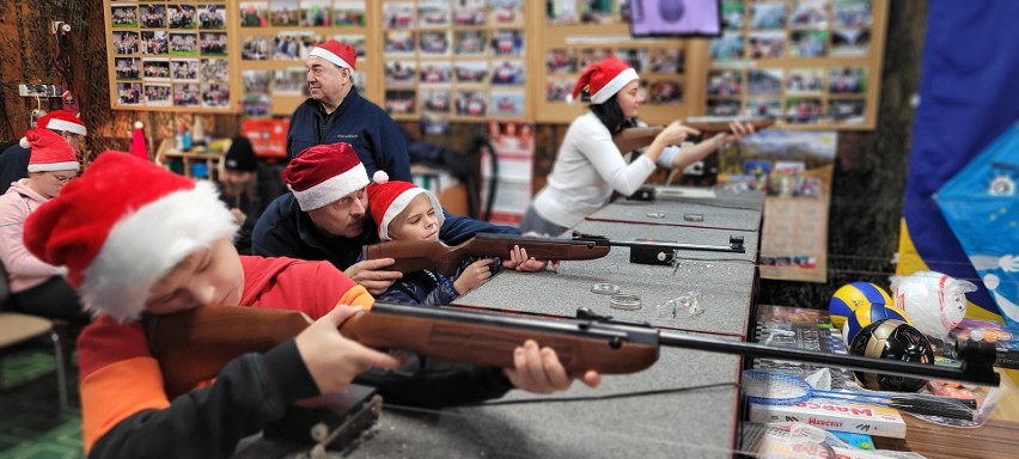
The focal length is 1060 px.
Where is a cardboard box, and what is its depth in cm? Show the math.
Position in the image: (835, 417)
Edges: (750, 409), (904, 423)
Apparent size = sqrt((904 - 750)^2 + (423 - 409)^2) = 155 px
Actual size ≈ 25.9 cm
Depth = focal length * actual size / apparent size = 1060 * 25.9 / 155 = 177.1 cm
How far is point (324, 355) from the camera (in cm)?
128.0
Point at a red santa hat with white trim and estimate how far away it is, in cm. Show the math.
Position in the image: (124, 231)
Edges: (36, 255), (223, 204)
Apparent size = sqrt((223 - 36)^2 + (255 - 204)^2) = 194 px
Actual size ≈ 23.6 cm
Depth = focal length * actual size / apparent size = 1060 * 23.6 / 194 = 128.9 cm
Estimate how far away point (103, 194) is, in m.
1.28
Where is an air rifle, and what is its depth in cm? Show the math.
Position in the image: (487, 343)
Edges: (146, 325), (989, 355)
Apparent size = sqrt((989 - 146)^2 + (355 - 325)^2) = 844 px
Actual size ≈ 105.8 cm
Depth = focal length * actual size / apparent size = 1060 * 105.8 / 844 = 132.9 cm
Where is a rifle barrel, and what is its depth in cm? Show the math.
Position in the image: (697, 344)
Edges: (377, 306), (999, 378)
Apparent size = sqrt((999 - 377)^2 + (378 - 306)^2) = 626 px
Actual size ≈ 78.9 cm
Depth = focal length * actual size / apparent size = 1060 * 78.9 / 626 = 133.6 cm
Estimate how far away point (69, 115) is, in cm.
163.1
